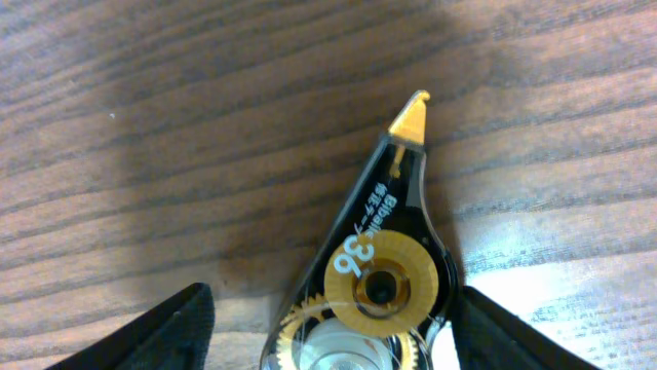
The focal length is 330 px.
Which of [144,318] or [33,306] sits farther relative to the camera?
[33,306]

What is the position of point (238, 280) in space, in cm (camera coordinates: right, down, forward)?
(-2.8, 2.8, 10.0)

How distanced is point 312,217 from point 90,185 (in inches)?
2.61

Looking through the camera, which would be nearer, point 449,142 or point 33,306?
point 449,142

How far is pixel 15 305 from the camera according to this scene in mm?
109

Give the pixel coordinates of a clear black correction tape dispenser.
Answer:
(385, 261)

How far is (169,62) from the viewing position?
8.8 centimetres

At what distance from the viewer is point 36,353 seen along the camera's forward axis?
0.370 ft

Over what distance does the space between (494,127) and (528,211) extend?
25 mm

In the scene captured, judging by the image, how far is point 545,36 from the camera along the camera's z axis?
0.261ft

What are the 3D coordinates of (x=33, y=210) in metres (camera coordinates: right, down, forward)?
(-0.091, 0.007, 0.101)

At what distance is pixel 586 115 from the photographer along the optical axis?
0.271 ft

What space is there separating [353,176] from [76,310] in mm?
101

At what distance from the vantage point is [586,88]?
0.08 meters

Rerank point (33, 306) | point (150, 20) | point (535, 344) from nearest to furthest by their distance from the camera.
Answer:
point (535, 344) → point (150, 20) → point (33, 306)

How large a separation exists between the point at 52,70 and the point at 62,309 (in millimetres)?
75

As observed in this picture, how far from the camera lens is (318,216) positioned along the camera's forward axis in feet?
0.31

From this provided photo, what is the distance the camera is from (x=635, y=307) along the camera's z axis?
0.09 metres
